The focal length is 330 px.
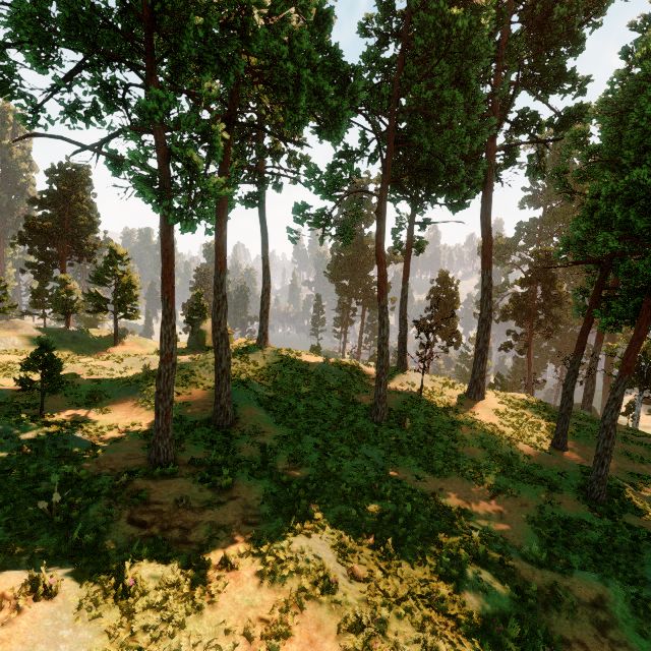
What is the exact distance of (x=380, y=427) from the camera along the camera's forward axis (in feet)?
63.2

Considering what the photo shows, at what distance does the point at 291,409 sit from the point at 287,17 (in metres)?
16.9

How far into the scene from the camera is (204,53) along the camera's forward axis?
11.1 metres

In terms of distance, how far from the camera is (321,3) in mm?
14539

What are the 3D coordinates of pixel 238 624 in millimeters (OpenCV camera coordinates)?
(-1680, 5768, 6289)

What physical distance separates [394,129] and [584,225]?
1096cm

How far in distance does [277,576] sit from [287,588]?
0.33 meters

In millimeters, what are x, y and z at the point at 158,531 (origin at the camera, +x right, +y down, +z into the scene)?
(-4370, 5379, 8500)

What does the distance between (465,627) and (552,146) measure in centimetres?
8340

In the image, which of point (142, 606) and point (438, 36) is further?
point (438, 36)

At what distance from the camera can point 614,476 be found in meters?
18.2

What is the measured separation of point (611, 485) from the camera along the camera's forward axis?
16469mm

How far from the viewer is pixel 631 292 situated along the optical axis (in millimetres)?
15102

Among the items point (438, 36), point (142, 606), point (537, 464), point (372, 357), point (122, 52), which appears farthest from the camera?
point (372, 357)

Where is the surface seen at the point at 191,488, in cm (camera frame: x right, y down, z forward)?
(-429, 523, 1043)

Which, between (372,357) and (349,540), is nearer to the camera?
(349,540)

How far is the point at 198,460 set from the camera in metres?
12.2

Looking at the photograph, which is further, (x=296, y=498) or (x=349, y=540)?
(x=296, y=498)

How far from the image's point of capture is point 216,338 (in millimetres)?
15453

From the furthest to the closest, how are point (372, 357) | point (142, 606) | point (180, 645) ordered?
point (372, 357) > point (142, 606) > point (180, 645)

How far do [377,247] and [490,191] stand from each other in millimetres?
13157

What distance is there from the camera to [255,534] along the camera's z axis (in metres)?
8.49

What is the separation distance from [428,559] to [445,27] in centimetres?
2076
